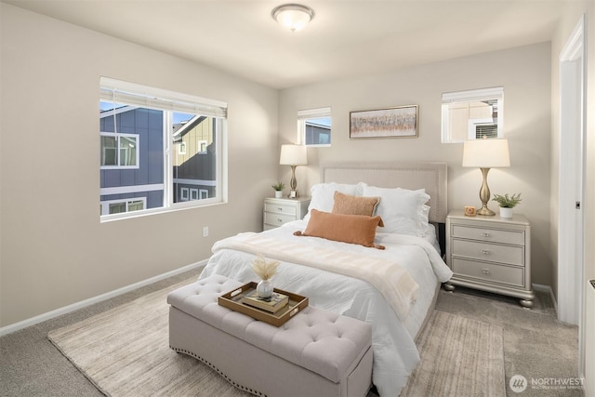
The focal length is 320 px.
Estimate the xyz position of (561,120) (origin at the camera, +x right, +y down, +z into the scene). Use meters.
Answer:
(2.08, -0.61, 2.50)

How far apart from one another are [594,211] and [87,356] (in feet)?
10.3

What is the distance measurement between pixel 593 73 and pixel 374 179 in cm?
242

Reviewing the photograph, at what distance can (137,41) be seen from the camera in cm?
308

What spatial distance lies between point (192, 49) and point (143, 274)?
2401 millimetres

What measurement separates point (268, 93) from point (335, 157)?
142cm

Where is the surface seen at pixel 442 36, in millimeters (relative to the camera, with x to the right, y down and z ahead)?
(1335, -1484, 2928)

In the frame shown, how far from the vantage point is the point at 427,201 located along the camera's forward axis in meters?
3.32

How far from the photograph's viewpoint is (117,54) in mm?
3010

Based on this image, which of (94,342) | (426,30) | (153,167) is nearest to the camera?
(94,342)

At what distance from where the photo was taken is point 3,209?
2.38 m

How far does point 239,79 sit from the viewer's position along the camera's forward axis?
4.29 metres

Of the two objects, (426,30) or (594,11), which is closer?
(594,11)

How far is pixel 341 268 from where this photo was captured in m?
2.07

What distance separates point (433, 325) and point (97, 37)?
379 cm

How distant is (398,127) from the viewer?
3932 mm

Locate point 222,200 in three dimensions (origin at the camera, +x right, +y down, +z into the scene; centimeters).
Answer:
(-100, 2, 427)

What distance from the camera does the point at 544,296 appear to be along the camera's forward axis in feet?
10.1

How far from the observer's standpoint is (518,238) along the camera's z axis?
2.86m

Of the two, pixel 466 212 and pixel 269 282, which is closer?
pixel 269 282

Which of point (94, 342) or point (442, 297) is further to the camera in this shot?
point (442, 297)

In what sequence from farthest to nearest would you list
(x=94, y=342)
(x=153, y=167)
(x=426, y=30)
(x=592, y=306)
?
(x=153, y=167), (x=426, y=30), (x=94, y=342), (x=592, y=306)

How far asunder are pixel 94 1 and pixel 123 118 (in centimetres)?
110
